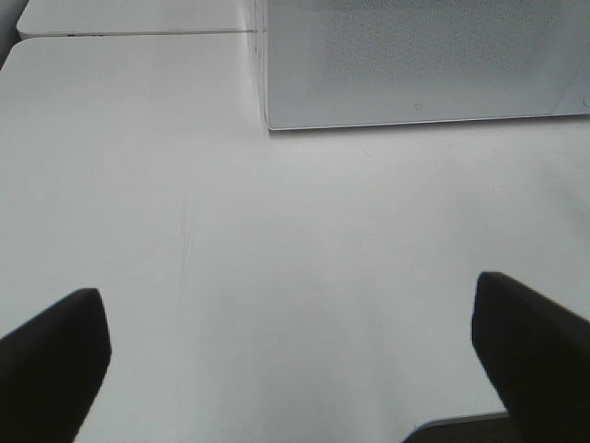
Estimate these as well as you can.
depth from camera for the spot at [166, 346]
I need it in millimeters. 376 mm.
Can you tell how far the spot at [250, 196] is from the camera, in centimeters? 48.7 cm.
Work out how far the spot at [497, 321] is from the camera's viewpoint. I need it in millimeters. 109 mm.
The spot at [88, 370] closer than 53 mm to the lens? No.
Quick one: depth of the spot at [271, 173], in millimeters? 510 mm.
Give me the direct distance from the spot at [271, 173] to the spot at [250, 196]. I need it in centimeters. 4.1 cm.
